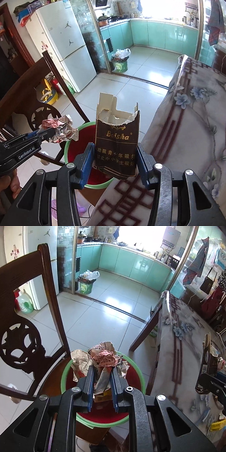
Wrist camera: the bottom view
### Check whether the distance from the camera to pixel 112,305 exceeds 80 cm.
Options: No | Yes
Yes

